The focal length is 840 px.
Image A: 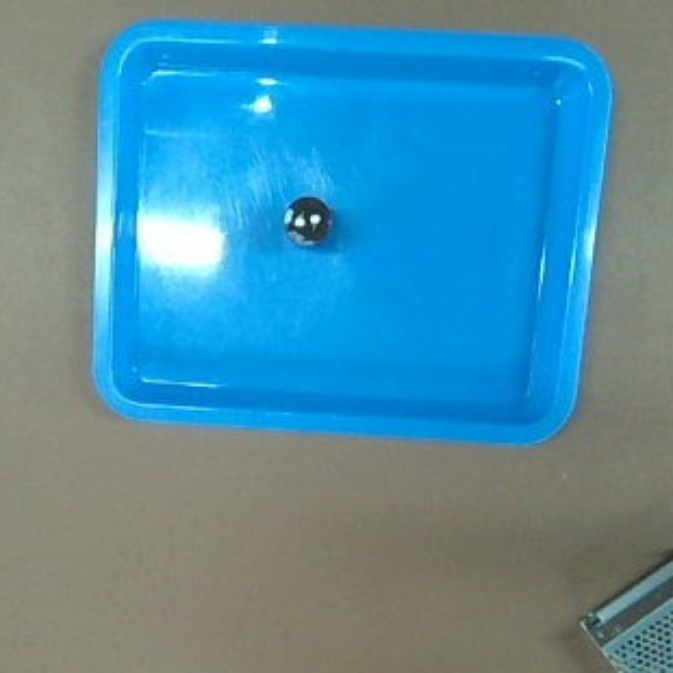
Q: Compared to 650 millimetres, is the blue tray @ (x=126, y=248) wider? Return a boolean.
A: false
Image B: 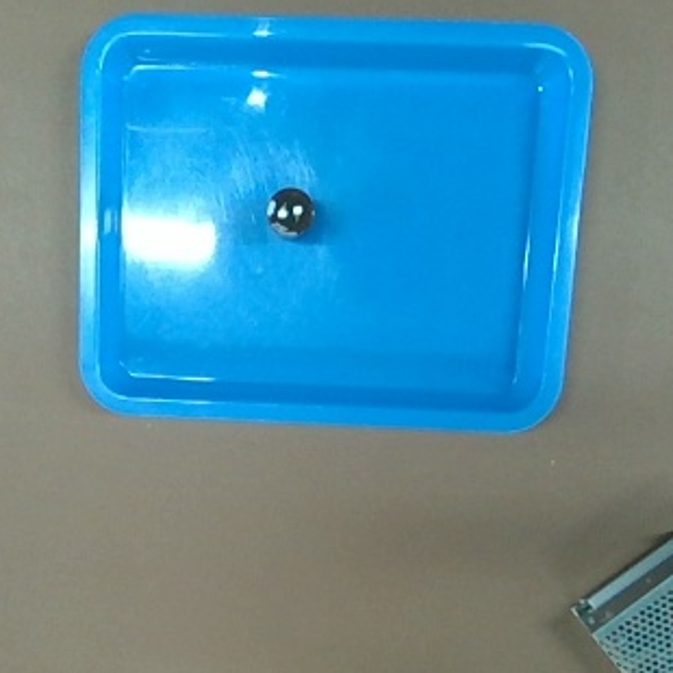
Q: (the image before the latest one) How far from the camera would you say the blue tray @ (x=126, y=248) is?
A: approximately 585 millimetres
